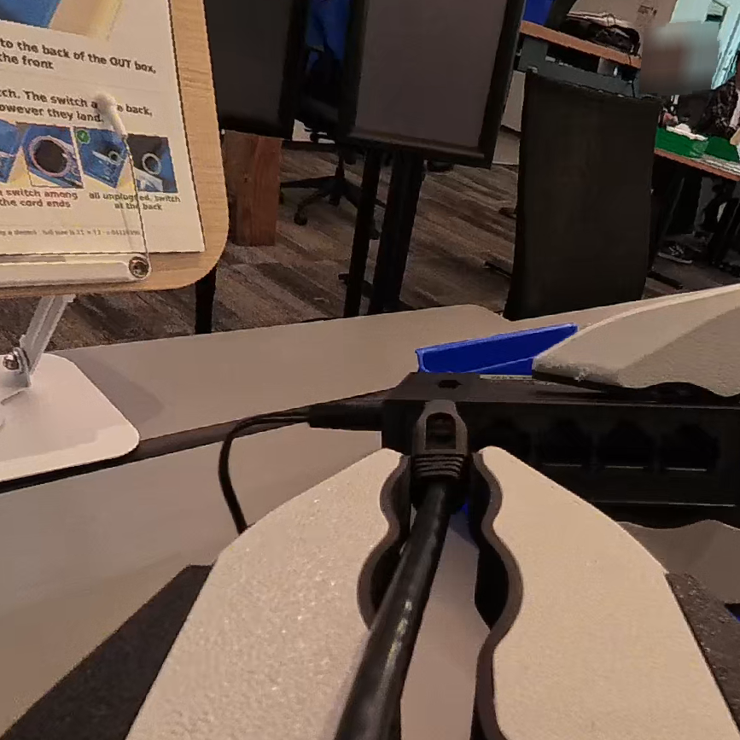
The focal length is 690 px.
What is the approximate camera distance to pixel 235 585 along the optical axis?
0.296 feet

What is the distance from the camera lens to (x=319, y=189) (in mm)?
4350

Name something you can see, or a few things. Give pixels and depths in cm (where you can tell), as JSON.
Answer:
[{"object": "switch", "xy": [603, 445], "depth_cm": 15.0}, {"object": "black ethernet cord", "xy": [390, 639]}]

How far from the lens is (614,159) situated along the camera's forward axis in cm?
145.4

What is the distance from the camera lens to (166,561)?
0.413m

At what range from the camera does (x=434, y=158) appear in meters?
1.066

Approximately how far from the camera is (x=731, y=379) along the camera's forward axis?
14.8 centimetres
